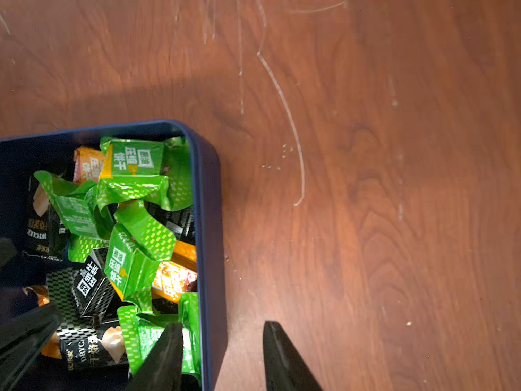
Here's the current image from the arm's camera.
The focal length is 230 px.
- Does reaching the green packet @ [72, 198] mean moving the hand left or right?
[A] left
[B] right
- A
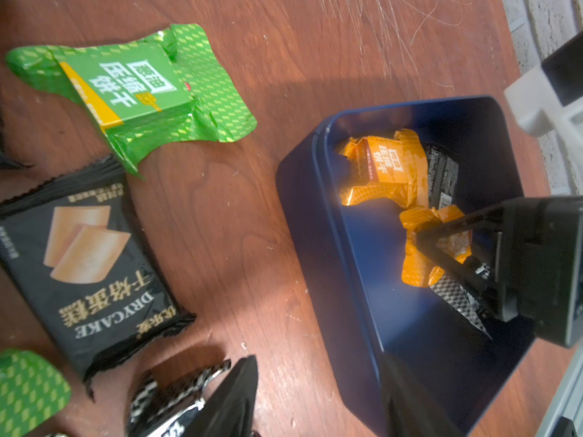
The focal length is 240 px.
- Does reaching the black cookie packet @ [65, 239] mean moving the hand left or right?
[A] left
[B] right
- A
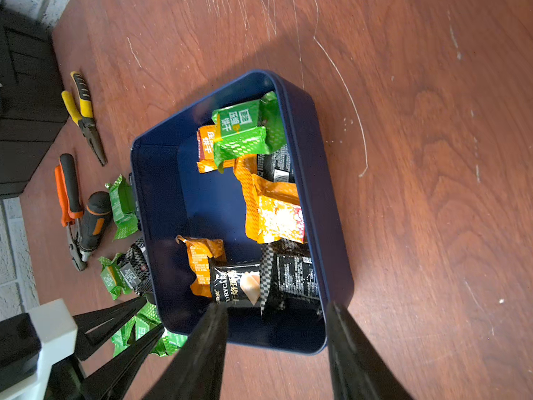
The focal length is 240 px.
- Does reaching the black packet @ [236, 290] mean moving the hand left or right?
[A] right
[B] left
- B
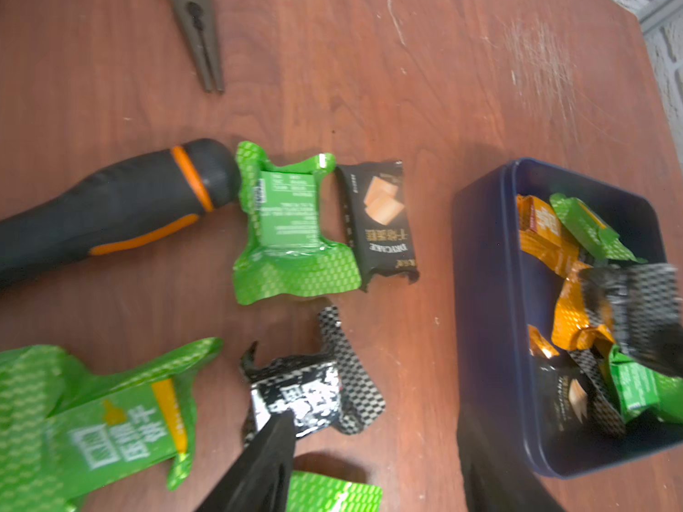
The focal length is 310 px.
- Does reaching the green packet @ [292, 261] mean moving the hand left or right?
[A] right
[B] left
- B
